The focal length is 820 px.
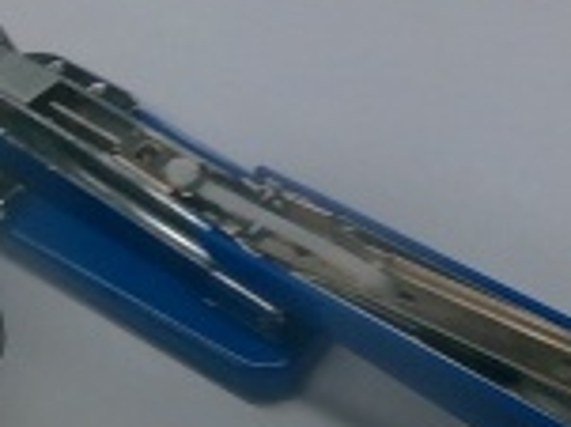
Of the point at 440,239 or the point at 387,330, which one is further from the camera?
the point at 440,239

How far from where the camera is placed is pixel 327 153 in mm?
243

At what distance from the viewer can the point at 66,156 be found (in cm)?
20.8

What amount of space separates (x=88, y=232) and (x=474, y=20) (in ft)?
0.516

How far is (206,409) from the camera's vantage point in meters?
0.188

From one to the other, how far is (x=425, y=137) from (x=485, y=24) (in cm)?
6.4

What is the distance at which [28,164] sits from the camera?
0.211m

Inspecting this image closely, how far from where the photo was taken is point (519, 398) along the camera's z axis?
153 millimetres

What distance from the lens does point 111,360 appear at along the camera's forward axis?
0.644ft

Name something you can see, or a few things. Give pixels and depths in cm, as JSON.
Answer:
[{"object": "stapler", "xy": [281, 255], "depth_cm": 17.7}]

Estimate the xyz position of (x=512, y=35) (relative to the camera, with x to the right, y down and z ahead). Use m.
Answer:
(0.078, -0.061, 0.280)

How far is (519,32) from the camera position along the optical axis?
0.281m

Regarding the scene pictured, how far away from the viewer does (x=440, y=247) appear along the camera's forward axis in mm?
219

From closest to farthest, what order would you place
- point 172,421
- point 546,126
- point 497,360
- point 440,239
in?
point 497,360, point 172,421, point 440,239, point 546,126

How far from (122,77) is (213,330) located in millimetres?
109

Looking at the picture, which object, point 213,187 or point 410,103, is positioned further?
point 410,103

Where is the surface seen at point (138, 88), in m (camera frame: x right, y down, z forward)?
(-0.047, -0.040, 0.261)
